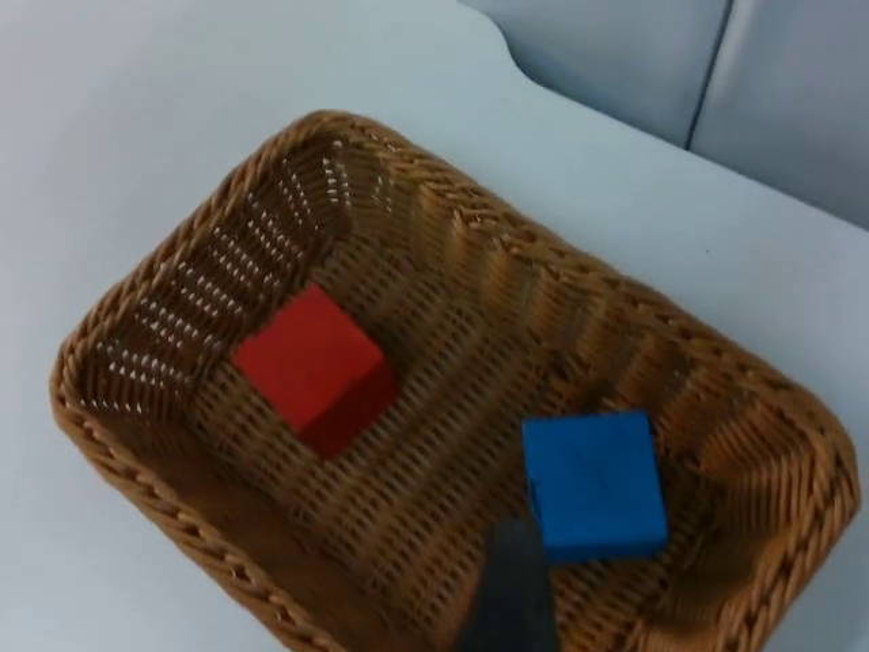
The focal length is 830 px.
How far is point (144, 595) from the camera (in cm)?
38.0
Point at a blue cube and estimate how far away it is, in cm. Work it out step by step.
Location: (595, 501)
Edge pixels: (587, 417), (603, 558)
Size in the image = √((603 − 587)² + (558 − 417)²) = 142 px
Real size ≈ 5.7 cm
Distance from the camera = focal length × real size / size in the image = 830 × 5.7 / 142 = 33.3 cm
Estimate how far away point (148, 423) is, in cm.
37.8
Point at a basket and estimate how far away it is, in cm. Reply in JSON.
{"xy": [503, 325], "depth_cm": 39.7}
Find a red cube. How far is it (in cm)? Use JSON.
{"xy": [327, 379], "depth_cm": 34.4}
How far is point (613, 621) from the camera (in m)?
0.345
